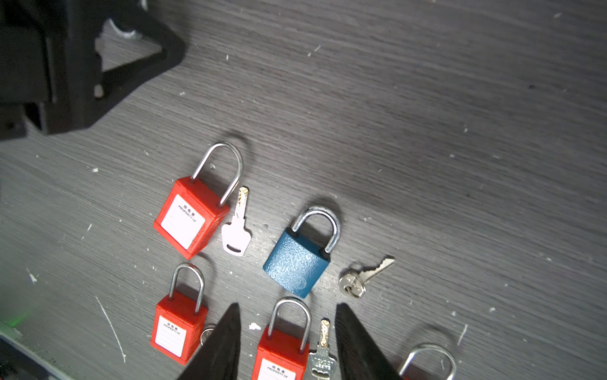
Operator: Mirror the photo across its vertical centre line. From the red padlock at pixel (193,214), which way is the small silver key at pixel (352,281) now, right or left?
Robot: left
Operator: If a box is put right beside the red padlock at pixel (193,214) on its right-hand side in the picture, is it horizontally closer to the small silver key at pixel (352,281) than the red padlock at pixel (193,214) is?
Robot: yes
